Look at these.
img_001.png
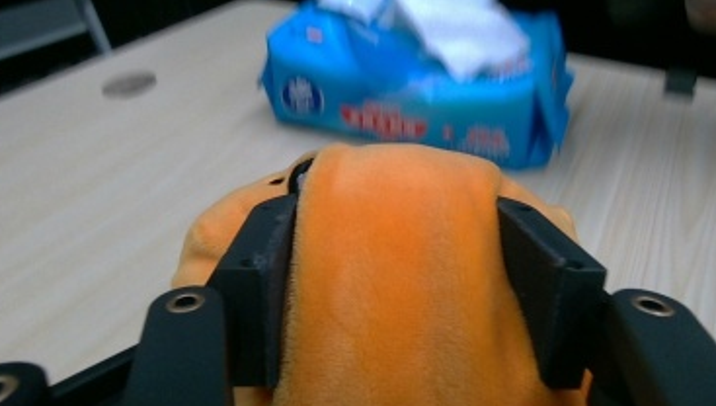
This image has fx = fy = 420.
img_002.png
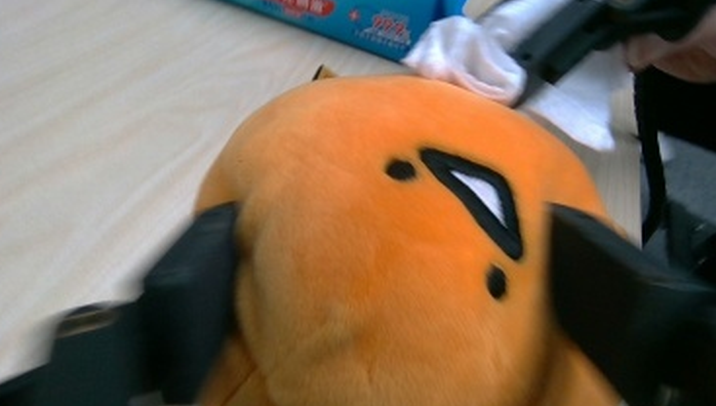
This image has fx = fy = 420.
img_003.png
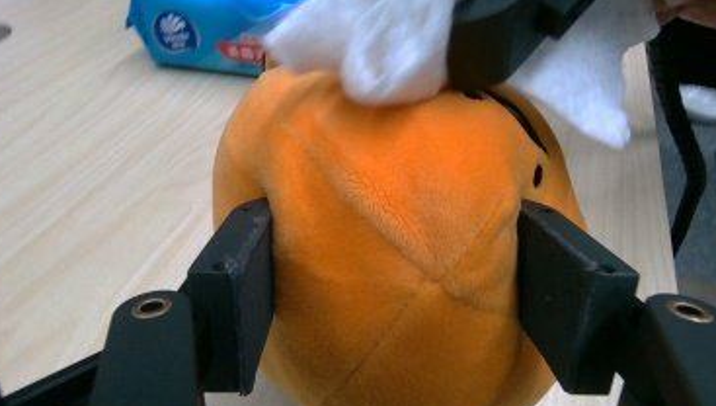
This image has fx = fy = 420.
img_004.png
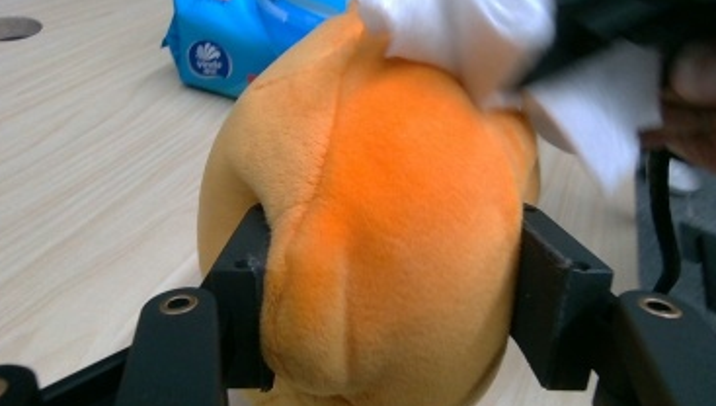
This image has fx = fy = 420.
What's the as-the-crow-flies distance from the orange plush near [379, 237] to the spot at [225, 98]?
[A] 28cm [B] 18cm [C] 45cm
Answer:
A
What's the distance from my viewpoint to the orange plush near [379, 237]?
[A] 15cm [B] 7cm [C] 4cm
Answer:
B
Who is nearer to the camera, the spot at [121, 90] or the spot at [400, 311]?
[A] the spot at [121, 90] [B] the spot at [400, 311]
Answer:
B
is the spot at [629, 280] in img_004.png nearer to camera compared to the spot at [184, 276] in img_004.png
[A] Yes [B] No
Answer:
B
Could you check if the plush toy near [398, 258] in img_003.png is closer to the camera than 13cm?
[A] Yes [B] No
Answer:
A
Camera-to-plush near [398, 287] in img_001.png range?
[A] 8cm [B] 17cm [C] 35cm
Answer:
A
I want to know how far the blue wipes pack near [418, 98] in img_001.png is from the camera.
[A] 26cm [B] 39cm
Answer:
A
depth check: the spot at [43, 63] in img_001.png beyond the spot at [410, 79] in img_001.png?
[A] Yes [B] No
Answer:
A
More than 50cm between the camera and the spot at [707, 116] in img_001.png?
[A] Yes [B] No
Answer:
B
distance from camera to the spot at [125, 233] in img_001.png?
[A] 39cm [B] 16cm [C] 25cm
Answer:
C
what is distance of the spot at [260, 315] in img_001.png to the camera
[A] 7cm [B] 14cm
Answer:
A
